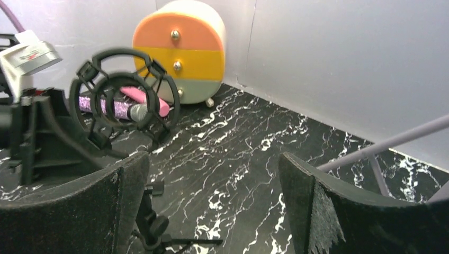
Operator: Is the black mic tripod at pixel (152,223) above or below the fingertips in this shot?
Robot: Below.
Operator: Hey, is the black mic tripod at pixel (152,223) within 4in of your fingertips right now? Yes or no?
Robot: No.
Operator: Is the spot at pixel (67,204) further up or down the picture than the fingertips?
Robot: Down.
